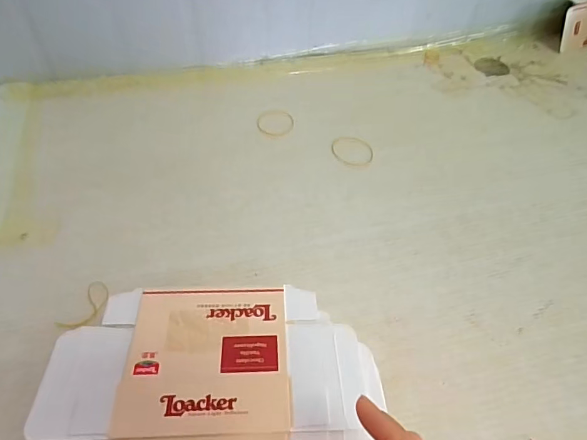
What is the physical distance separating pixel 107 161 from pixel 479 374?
17.07 inches

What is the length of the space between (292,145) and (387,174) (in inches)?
4.59

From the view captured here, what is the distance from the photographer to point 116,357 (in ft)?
0.875

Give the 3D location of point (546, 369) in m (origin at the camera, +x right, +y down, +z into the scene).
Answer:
(0.204, 0.121, 0.339)

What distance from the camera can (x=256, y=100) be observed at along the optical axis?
0.563 m

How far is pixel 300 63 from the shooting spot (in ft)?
2.092

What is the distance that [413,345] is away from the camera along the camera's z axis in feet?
1.143

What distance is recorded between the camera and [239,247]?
0.412 m

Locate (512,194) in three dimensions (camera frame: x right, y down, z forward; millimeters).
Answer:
(245, -29, 471)

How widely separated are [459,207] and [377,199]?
87 mm

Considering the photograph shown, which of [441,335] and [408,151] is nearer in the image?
[441,335]

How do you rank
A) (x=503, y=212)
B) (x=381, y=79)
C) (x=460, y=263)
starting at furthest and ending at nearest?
(x=381, y=79) → (x=503, y=212) → (x=460, y=263)

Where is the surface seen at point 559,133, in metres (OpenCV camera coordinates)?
(0.348, -0.113, 0.552)

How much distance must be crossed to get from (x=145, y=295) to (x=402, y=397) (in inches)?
8.08

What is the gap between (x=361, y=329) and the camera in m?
0.357

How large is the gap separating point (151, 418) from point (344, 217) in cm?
26.6

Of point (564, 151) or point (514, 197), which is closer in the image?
point (514, 197)

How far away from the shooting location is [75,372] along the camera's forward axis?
258 mm

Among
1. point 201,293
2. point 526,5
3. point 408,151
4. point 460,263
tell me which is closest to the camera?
point 201,293

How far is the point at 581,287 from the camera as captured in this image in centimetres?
39.2

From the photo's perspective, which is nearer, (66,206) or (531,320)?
(531,320)

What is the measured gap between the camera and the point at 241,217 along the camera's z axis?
43.6cm

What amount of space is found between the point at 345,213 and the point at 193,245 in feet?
0.519
